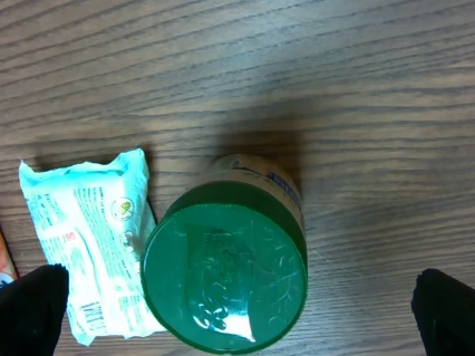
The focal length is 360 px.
<question>Homework: in the wrist camera image, how far above or below the gripper axis is the barcode @ (x=91, y=309)? [metres] Digits only. Count down as positive.</question>
<answer>0.112</answer>
<question>How far left/right must the TCP travel to sit in line with the green lid @ (x=225, y=251)? [metres] Digits only. Positive means right.</question>
<answer>-0.006</answer>
<question>Camera distance of the green lid @ (x=225, y=251)? [metres] Digits only.</question>
<answer>0.132</answer>
<question>Can you confirm the jaws are lined up with the packet @ (x=86, y=198) to within 0.04 metres?</question>
<answer>No</answer>
<question>After a 0.15 metres push forward along its pointing axis, is the end effector still shy of the barcode @ (x=91, y=309)?</question>
<answer>No</answer>
<question>teleop check: sideways distance from claw to the barcode @ (x=91, y=309)? [metres] Digits only. Use signs: + is right.</question>
<answer>-0.096</answer>
